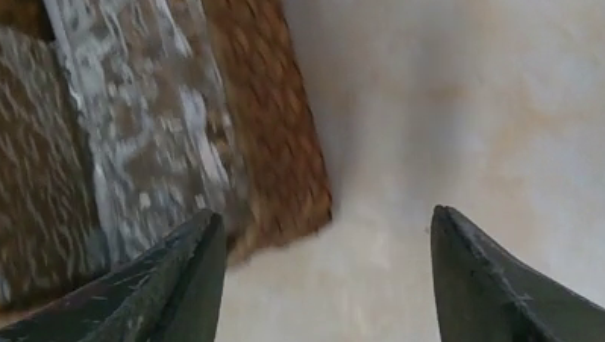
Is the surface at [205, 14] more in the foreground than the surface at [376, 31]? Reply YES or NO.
YES
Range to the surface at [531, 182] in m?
About 0.256 m
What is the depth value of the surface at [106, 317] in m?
About 0.088 m
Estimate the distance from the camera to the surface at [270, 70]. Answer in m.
About 0.240 m
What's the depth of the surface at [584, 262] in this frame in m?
About 0.252 m
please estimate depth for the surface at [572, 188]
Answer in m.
About 0.252 m
